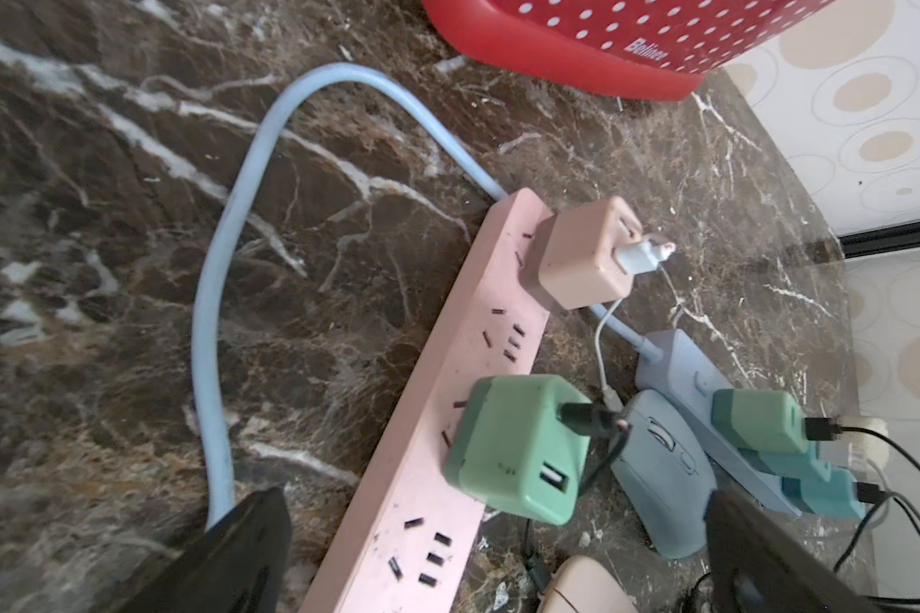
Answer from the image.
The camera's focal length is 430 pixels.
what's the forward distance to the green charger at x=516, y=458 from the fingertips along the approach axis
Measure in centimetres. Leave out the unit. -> 3.3
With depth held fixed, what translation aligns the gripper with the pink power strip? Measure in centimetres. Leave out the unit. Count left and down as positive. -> [+3.6, +6.4]
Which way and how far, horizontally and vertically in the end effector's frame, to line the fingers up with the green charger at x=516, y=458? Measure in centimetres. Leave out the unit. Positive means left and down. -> [-0.8, +2.2]
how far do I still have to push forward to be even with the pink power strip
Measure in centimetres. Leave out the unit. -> 2.0
